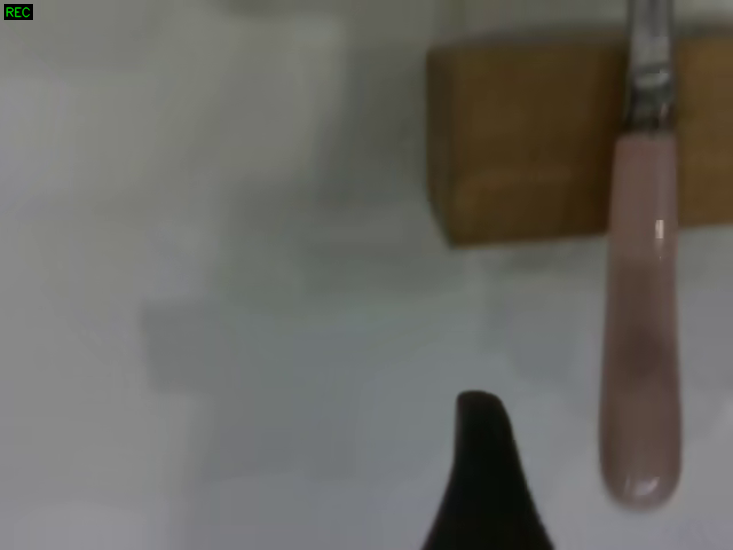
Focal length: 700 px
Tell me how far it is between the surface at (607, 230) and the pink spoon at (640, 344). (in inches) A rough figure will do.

1 inch

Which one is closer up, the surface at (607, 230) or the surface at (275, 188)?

The surface at (607, 230)

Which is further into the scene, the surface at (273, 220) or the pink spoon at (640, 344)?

The surface at (273, 220)

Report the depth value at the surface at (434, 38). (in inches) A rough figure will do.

6 inches

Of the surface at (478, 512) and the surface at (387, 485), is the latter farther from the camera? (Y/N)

Y

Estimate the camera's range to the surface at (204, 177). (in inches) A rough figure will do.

6 inches

